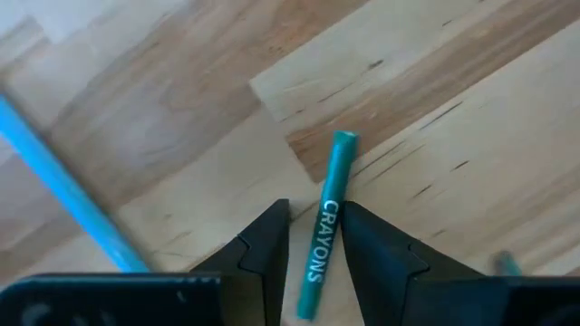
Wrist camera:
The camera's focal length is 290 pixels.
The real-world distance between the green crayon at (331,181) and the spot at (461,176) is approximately five centimetres.
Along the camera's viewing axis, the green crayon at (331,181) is ten centimetres out.
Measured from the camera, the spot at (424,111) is ten centimetres away.
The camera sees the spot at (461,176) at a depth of eleven centimetres.
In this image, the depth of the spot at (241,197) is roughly eleven centimetres.
